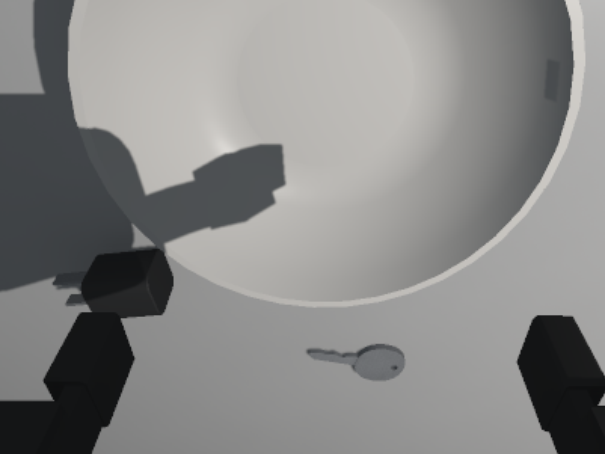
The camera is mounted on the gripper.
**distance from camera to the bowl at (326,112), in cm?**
18.3 centimeters

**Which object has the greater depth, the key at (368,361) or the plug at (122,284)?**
the key

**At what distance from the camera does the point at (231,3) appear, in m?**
0.161 meters

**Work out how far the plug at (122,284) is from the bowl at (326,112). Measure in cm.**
10.8 centimeters

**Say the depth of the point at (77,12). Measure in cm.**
13.2 centimeters

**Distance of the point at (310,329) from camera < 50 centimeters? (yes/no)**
yes

